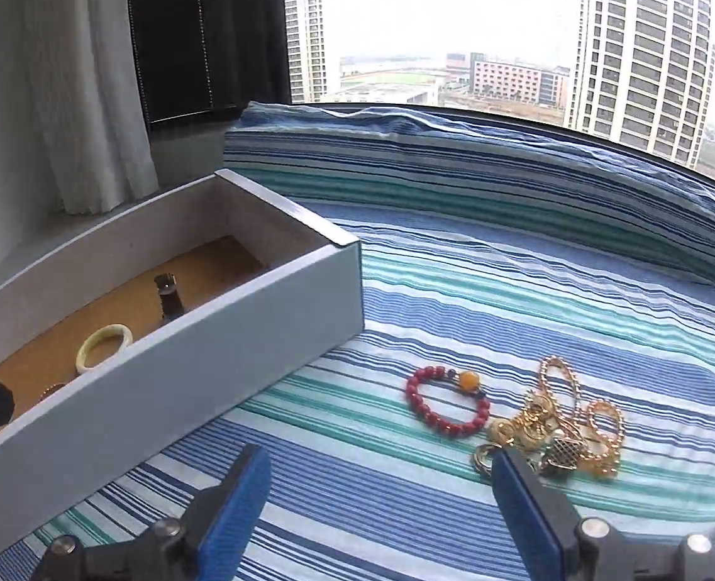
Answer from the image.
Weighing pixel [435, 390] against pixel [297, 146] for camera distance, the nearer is pixel [435, 390].
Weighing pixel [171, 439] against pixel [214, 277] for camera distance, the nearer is pixel [171, 439].
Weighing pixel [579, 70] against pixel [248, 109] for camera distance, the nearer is pixel [579, 70].
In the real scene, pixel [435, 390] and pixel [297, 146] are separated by 0.50 m, point to point.
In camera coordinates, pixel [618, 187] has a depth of 0.46 m.
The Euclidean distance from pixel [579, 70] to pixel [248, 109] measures 0.63 m.
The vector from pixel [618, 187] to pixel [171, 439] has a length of 0.63 m.
